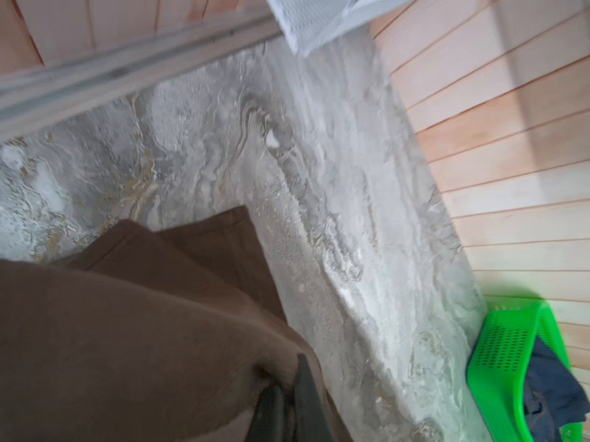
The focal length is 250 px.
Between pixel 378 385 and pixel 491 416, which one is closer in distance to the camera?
pixel 378 385

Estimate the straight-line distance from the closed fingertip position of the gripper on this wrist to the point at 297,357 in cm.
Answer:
0.9

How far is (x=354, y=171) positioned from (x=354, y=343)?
0.788ft

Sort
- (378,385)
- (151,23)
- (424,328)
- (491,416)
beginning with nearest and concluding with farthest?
(151,23) → (378,385) → (424,328) → (491,416)

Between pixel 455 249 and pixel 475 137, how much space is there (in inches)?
8.42

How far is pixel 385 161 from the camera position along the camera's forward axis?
0.440m

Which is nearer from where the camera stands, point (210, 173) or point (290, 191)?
point (210, 173)

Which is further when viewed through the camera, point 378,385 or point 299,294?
point 378,385

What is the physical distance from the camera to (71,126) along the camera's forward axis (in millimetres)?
207

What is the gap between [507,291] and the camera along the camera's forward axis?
587 millimetres

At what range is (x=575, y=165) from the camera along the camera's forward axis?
40.4cm

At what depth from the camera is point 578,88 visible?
0.361 m

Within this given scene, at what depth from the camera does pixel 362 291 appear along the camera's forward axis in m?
0.376

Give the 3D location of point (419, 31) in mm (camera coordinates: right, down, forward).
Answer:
(206, -293, 427)

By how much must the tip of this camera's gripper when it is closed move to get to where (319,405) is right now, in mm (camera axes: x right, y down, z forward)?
(11, -6, -25)

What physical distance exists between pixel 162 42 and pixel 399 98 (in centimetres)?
40.5

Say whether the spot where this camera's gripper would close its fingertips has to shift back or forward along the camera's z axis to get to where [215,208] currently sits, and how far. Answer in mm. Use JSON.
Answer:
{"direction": "forward", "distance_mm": 173}

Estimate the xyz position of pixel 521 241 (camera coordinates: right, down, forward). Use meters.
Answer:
(0.453, 0.039, 0.511)

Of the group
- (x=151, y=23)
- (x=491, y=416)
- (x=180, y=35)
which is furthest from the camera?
(x=491, y=416)

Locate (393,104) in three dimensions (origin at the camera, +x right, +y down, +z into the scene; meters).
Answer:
(0.182, -0.201, 0.471)

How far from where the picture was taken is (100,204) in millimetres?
211

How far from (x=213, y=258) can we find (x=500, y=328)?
62.2cm

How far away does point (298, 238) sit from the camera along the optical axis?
321 millimetres

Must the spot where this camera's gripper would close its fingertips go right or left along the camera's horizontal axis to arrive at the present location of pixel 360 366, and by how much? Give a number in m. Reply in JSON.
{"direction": "right", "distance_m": 0.098}

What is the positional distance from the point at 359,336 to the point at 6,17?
469 mm

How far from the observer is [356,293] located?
14.50 inches

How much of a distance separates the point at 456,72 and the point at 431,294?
365 mm
